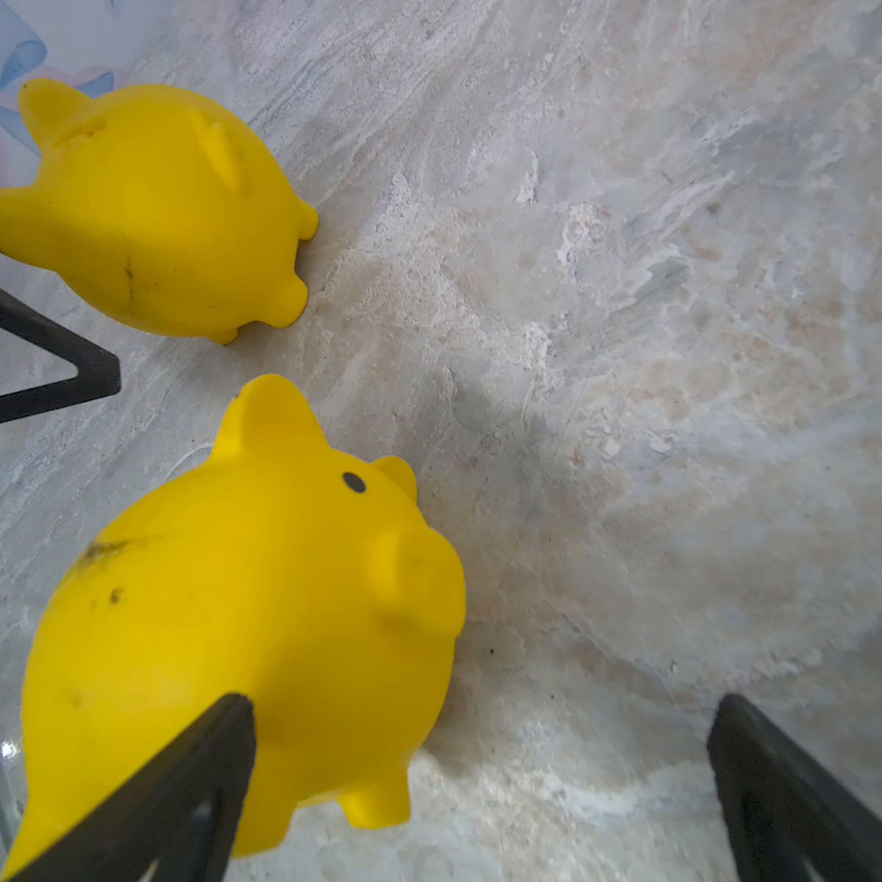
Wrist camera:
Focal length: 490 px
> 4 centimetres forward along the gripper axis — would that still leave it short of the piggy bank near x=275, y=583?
No.
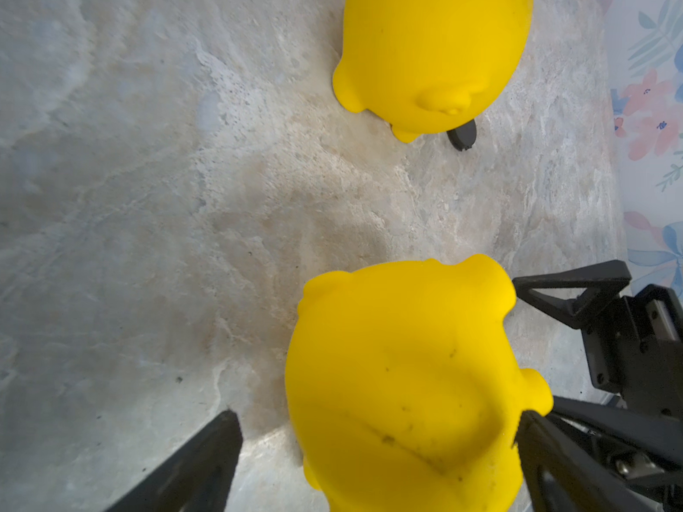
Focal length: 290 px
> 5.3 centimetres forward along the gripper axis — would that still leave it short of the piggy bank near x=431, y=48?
Yes.
